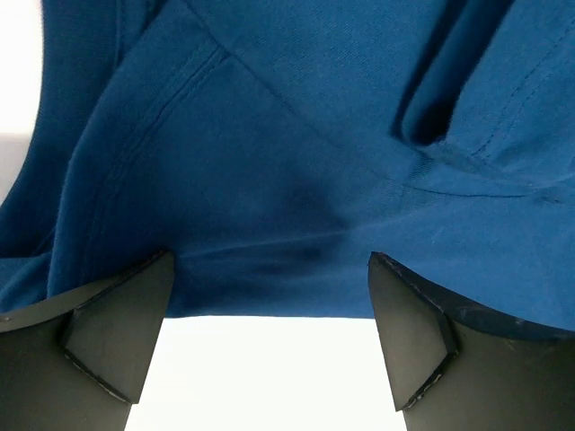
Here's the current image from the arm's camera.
### Report the point-to-point distance between the spot at pixel 450,411 and the spot at pixel 494,364. Report lengths in millimetres.
25

### How much depth separates the spot at pixel 49,32 from the spot at pixel 376,138, in millimetres?
44

### i need the depth for the spot at pixel 450,411
Report lengths in millimetres.
77

### How far into the scene is the spot at pixel 430,51, counting from the camera, in millimetres?
122

### Checking: how far is the spot at pixel 493,46 from the spot at pixel 49,32, in millimetres?
137

### checking depth order, the spot at pixel 494,364 or the spot at pixel 493,46 nearer the camera?
spot at pixel 494,364

### Find the real distance, not the image one, between the spot at pixel 430,51 and the spot at pixel 376,138. Report lengths in millimetres.
34

### I'd like the distance from the camera to the spot at pixel 108,357. Report lengths in millimetres.
97

